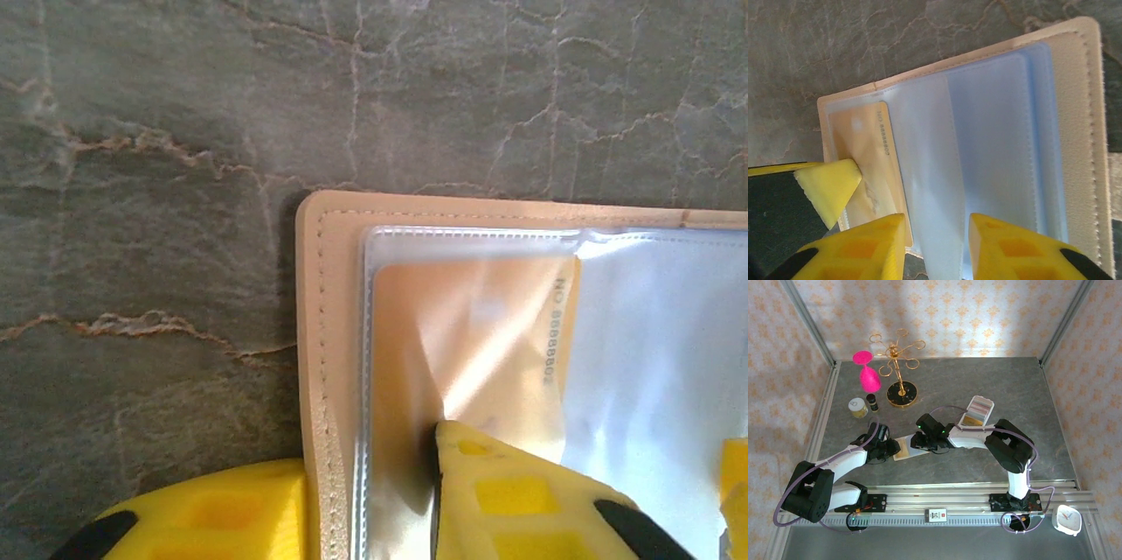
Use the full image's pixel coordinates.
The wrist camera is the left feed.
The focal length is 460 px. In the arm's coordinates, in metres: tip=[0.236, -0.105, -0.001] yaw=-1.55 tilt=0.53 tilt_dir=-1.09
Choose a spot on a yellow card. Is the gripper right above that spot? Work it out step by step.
Yellow card: at (467, 327)
Going straight down, the gripper lands at: (374, 451)
Gap right in the picture ≈ 0.021 m
Gap up in the picture ≈ 0.025 m
Picture right, in the arm's axes = (cos(yaw), sin(yaw)) = (cos(-1.55), sin(-1.55)) = (0.021, -1.000)
Picture up, in the arm's axes = (-sin(yaw), cos(yaw)) = (1.000, 0.021)
Move = gap right · picture right + gap up · picture up = 0.021 · (0.021, -1.000) + 0.025 · (1.000, 0.021) = (0.025, -0.020) m
Goal = tip + move = (0.236, -0.105) + (0.025, -0.020) = (0.261, -0.125) m
Distance to move = √(0.025² + (-0.020)²) = 0.032 m
Lined up (within 0.02 m)? 0.032 ≥ 0.02, so no
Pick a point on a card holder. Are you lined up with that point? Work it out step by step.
Card holder: at (331, 350)
Going straight down, the gripper lands at: (374, 451)
Gap right in the picture ≈ -0.008 m
Gap up in the picture ≈ 0.025 m
Picture right, in the arm's axes = (cos(yaw), sin(yaw)) = (cos(-1.55), sin(-1.55)) = (0.021, -1.000)
Picture up, in the arm's axes = (-sin(yaw), cos(yaw)) = (1.000, 0.021)
Move = gap right · picture right + gap up · picture up = -0.008 · (0.021, -1.000) + 0.025 · (1.000, 0.021) = (0.025, 0.009) m
Goal = tip + move = (0.236, -0.105) + (0.025, 0.009) = (0.261, -0.096) m
Distance to move = √(0.025² + 0.009²) = 0.027 m
Lined up (within 0.02 m)? 0.027 ≥ 0.02, so no
